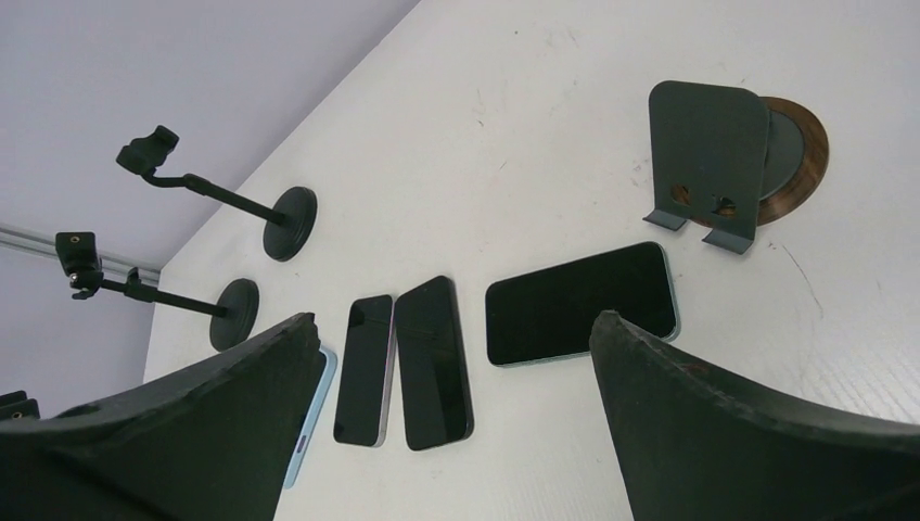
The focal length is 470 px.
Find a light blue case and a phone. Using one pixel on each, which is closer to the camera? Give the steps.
Light blue case: pixel (327, 380), depth ≈ 50.8 cm
Phone: pixel (545, 304), depth ≈ 36.4 cm
Comparison: 36.4 < 50.8
Closer to the camera: phone
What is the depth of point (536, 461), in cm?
33.5
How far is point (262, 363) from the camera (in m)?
0.106
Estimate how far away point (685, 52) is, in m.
0.364
